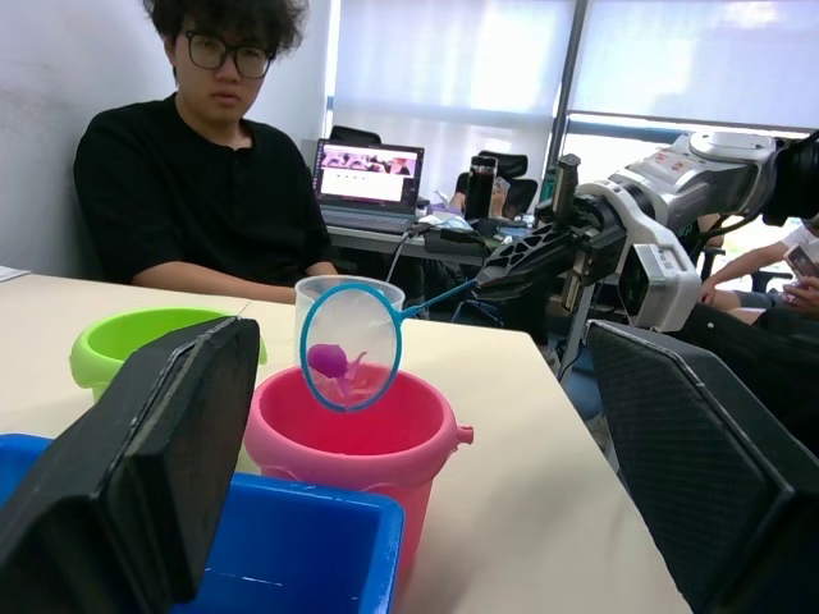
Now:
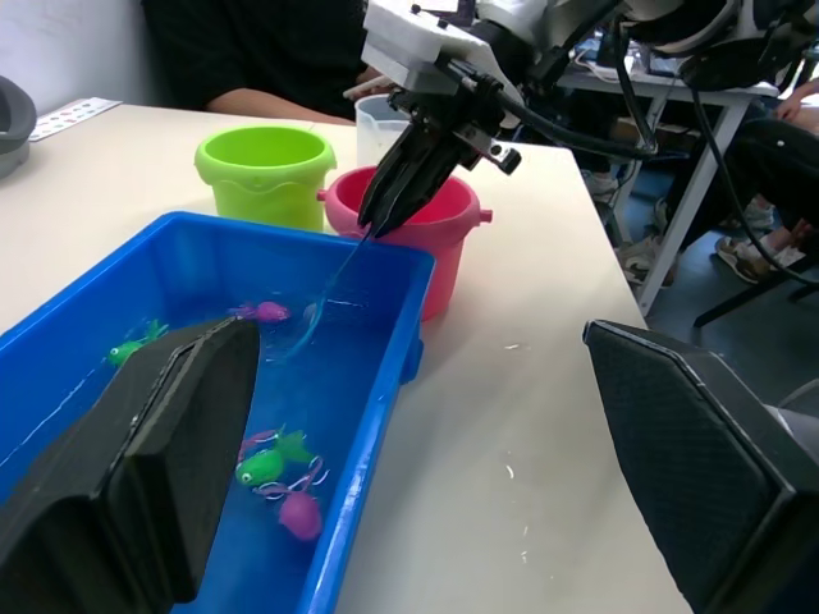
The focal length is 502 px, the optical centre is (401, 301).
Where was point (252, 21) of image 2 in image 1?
[195, 198]
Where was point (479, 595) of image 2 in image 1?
out of view
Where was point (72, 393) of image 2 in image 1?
out of view
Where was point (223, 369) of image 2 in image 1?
on the gripper
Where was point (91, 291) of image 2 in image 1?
out of view
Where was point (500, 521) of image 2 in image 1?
out of view
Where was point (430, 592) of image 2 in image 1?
out of view
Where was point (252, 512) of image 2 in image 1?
out of view
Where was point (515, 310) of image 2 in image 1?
[498, 552]
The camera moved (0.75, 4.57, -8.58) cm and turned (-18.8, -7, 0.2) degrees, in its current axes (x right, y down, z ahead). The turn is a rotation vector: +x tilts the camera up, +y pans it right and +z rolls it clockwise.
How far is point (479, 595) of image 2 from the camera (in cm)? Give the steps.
Match in image 1: out of view, so can't triangulate
Estimated depth: about 24.2 cm
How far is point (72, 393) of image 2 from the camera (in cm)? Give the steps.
Match in image 1: out of view, so can't triangulate
Estimated depth: about 29.0 cm
